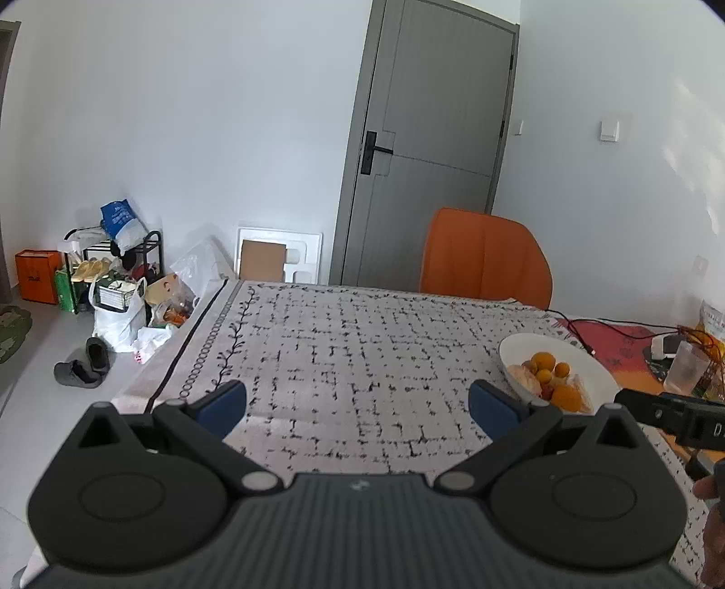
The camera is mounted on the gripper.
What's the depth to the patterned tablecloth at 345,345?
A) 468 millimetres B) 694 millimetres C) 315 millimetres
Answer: A) 468 millimetres
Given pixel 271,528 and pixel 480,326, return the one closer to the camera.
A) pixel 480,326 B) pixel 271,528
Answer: B) pixel 271,528
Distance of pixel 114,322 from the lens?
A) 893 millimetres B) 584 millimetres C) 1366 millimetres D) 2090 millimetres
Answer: C) 1366 millimetres
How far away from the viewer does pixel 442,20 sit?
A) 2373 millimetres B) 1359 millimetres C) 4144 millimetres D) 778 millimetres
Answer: B) 1359 millimetres
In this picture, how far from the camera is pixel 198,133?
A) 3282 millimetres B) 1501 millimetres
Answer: B) 1501 millimetres
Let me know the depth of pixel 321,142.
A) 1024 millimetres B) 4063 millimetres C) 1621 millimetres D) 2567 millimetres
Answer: C) 1621 millimetres
